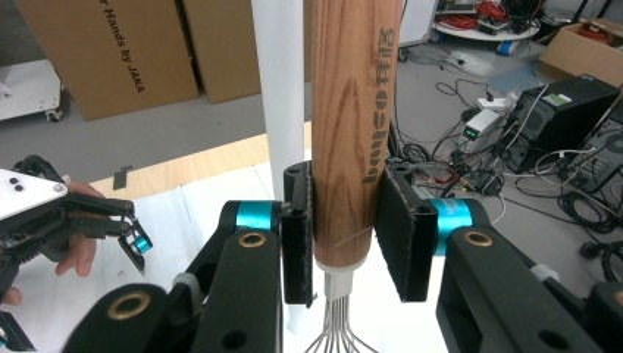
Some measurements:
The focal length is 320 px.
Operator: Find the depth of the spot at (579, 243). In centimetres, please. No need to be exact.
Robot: Looks like 120 cm.
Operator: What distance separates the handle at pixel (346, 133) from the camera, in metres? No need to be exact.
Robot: I'd estimate 0.08 m.
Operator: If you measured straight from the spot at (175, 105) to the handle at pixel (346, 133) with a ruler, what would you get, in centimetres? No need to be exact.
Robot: Around 198 cm.
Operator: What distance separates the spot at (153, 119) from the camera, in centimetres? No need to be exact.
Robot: 175 cm or so.
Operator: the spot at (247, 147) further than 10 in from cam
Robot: Yes
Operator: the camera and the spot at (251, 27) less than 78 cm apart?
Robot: No
